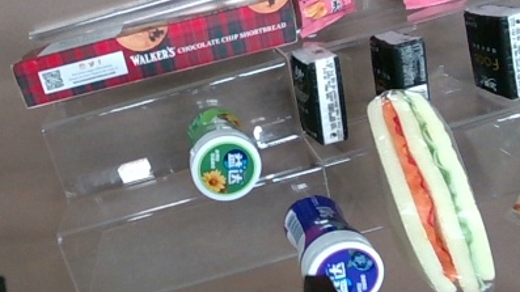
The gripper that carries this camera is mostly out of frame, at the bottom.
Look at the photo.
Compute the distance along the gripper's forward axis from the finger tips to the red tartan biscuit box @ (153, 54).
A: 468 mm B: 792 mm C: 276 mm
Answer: C
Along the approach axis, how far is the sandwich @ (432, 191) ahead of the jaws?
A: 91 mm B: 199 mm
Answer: B
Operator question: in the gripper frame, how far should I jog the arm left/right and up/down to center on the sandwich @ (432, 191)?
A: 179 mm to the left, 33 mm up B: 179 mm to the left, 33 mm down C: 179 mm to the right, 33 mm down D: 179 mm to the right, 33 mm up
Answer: C
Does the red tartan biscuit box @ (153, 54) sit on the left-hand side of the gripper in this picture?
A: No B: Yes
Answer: B
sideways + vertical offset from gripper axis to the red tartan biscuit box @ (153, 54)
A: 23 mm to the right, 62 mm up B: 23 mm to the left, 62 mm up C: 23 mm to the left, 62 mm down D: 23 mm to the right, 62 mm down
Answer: B
